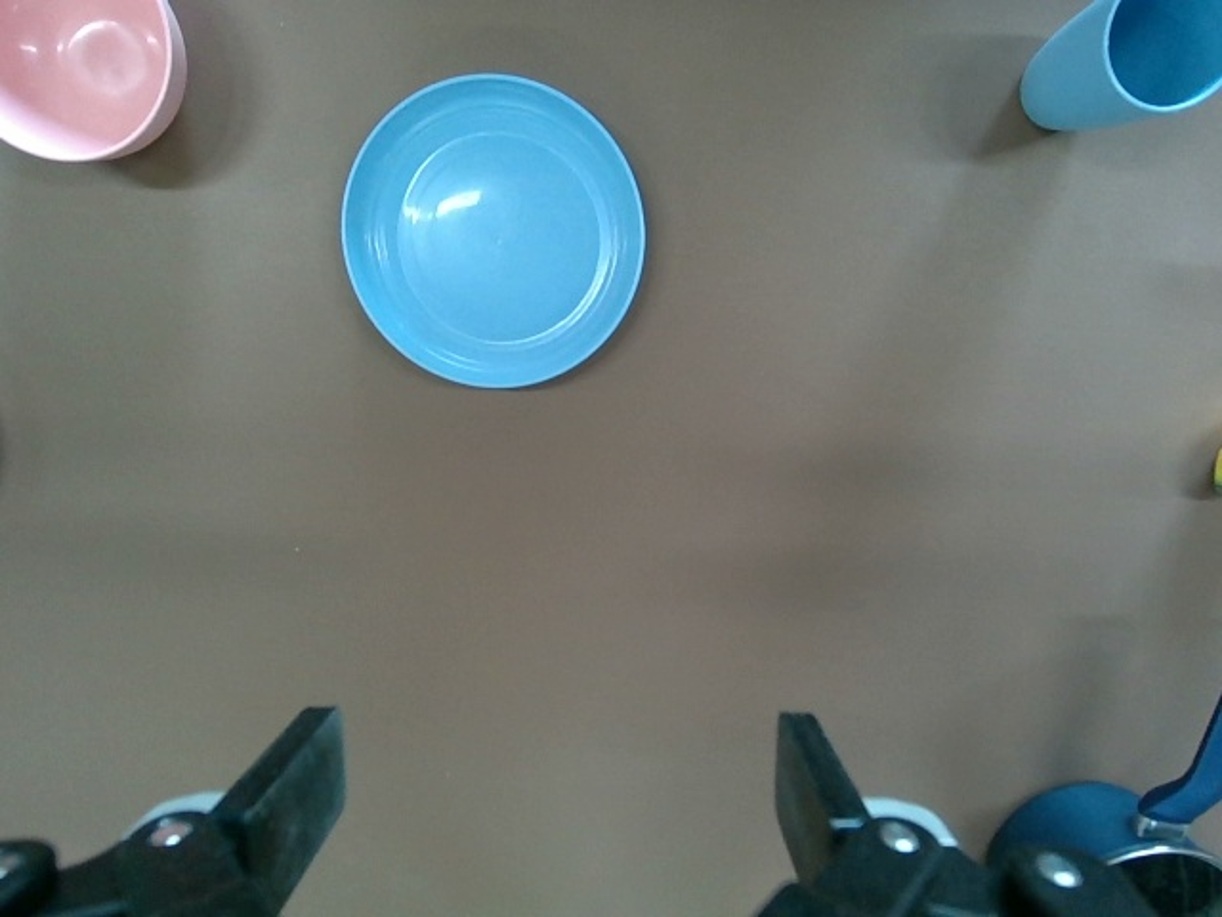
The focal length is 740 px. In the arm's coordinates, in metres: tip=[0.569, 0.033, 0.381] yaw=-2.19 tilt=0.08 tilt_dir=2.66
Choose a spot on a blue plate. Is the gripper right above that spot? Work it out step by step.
Blue plate: at (493, 220)
Where the gripper would land: (590, 442)
Gap right in the picture ~ -0.063 m
Gap up in the picture ~ 0.156 m
Picture right, in the arm's axes = (cos(yaw), sin(yaw)) = (cos(-2.19), sin(-2.19)) = (-0.580, -0.814)
Picture up, in the arm's axes = (-sin(yaw), cos(yaw)) = (0.814, -0.580)
Move = gap right * picture right + gap up * picture up = -0.063 * (-0.580, -0.814) + 0.156 * (0.814, -0.580) = (0.164, -0.039) m
New position = tip + move = (0.569, 0.033) + (0.164, -0.039) = (0.733, -0.006) m
Distance to move = sqrt(0.164**2 + (-0.039)**2) = 0.169 m
Lined up (within 0.02 m)? 0.169 >= 0.02, so no
